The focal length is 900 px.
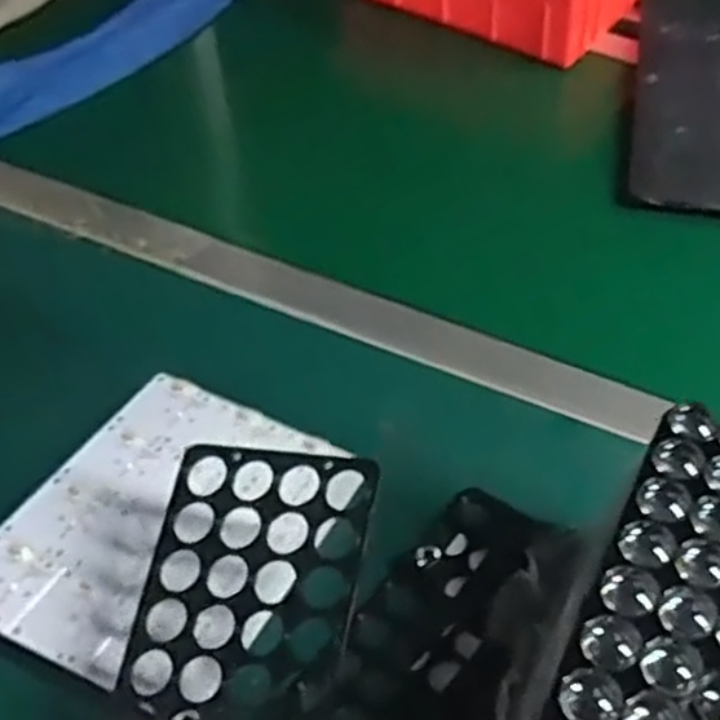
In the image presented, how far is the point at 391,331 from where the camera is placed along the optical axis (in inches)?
25.58

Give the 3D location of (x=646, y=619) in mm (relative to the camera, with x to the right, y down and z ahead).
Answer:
(109, 99, 318)

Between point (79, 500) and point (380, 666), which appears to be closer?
point (380, 666)

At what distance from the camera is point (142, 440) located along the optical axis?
1.846ft

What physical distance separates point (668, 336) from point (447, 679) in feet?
1.08

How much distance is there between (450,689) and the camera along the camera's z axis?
0.46 metres

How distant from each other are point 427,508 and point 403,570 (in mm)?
61

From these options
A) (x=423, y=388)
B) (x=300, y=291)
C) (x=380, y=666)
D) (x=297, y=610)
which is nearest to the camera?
(x=297, y=610)

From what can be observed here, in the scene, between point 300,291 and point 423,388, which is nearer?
point 423,388

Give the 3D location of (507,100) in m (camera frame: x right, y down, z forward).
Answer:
(0.153, -0.252, 0.915)

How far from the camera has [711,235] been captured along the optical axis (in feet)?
2.20

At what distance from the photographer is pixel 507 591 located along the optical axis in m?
0.42

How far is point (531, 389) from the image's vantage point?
59.7 cm

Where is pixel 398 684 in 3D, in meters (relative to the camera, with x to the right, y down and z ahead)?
(0.021, 0.171, 0.459)

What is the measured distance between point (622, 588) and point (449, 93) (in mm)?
713

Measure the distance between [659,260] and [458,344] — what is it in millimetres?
178

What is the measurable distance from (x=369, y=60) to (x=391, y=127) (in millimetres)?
68

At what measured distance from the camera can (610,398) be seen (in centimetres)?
58.2

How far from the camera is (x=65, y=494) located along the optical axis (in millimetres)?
541

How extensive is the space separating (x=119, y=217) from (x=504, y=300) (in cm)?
29.8

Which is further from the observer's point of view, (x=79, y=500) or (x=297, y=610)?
(x=79, y=500)

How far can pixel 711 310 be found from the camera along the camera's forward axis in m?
0.64

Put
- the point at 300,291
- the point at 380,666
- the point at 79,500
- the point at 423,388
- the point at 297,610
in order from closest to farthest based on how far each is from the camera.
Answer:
the point at 297,610 < the point at 380,666 < the point at 79,500 < the point at 423,388 < the point at 300,291
